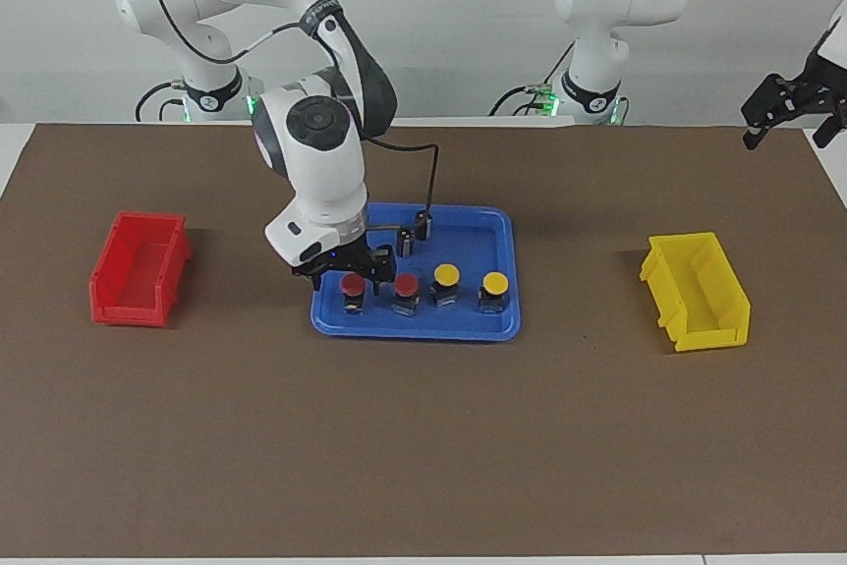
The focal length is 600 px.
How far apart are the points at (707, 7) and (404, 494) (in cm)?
165.5
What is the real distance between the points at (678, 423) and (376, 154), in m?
0.71
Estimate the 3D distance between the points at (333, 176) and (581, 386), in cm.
52.8
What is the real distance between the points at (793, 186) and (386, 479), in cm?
96.1
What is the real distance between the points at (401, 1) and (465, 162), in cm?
74.5
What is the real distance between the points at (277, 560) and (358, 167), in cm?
51.6
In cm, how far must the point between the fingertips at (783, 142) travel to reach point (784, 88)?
11.8
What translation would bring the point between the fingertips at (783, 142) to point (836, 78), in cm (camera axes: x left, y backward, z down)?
2.2, 12.2, -4.8
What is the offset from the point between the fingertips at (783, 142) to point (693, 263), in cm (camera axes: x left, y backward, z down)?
-2.6, -28.6, 16.1
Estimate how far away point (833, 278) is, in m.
1.05
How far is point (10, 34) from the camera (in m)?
1.74
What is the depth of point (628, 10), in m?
1.13
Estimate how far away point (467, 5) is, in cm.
172.8
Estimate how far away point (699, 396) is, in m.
0.92
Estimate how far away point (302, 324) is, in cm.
97.5
